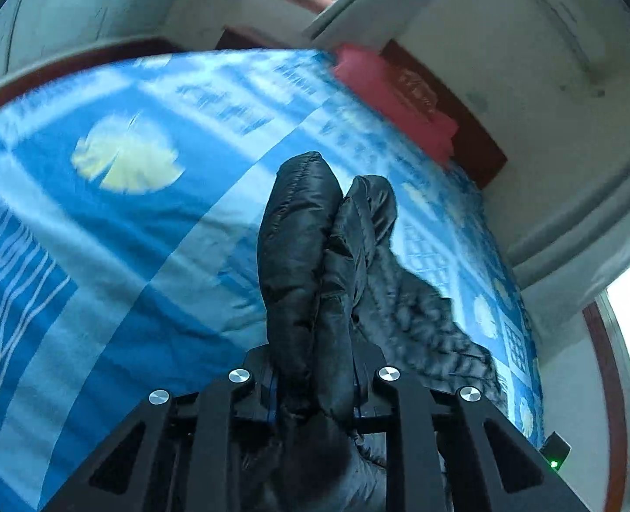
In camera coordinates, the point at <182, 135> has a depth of 285 mm.
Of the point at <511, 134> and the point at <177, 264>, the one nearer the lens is the point at <177, 264>.
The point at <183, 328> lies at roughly 181 mm from the camera.
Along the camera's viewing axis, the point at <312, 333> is 91 mm out.
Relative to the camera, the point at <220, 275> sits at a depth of 226 mm.
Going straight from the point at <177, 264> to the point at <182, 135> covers 187 mm.
